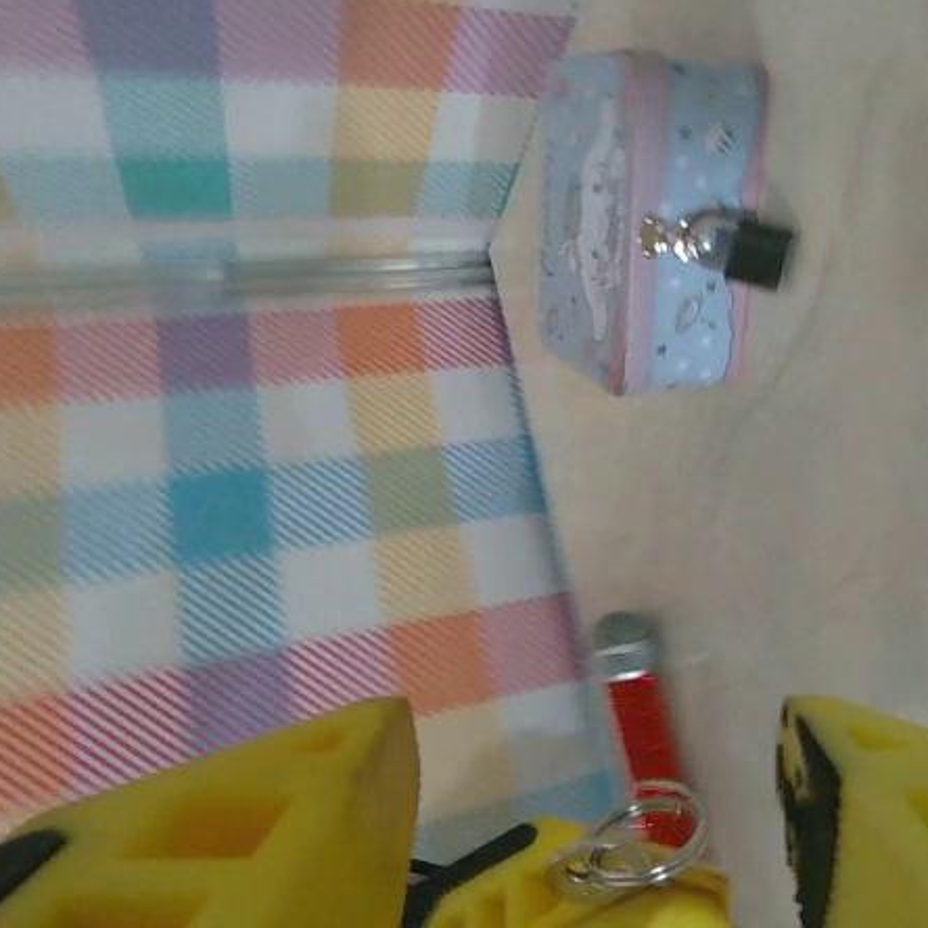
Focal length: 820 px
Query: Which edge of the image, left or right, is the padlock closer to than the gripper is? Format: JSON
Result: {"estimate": "right"}
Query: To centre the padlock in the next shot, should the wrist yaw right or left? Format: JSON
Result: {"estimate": "right"}
